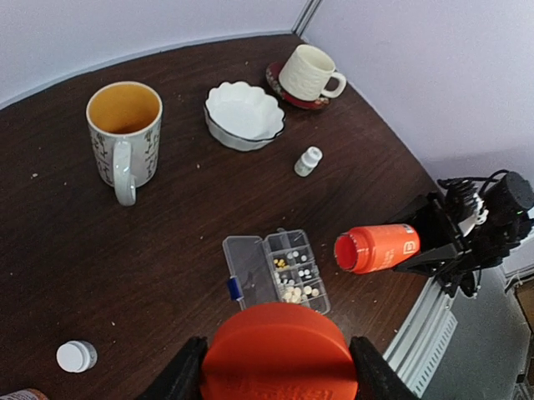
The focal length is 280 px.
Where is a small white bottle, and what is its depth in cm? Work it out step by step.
Location: (312, 156)
Edge pixels: (297, 174), (318, 149)
Span in pixels = √((318 - 297)² + (174 - 149)²) = 33 px
Actual span ≈ 5.5 cm
Distance = focal length × actual span / span in pixels = 280 × 5.5 / 33 = 46.7 cm
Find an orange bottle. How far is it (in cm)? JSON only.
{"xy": [368, 249], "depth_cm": 28.1}
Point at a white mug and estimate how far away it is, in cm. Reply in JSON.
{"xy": [125, 110], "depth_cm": 30.9}
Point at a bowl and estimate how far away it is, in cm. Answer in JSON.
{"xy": [245, 118], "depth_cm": 47.8}
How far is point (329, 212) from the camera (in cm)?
46.9
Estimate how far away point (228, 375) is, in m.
0.076
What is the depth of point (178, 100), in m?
0.451
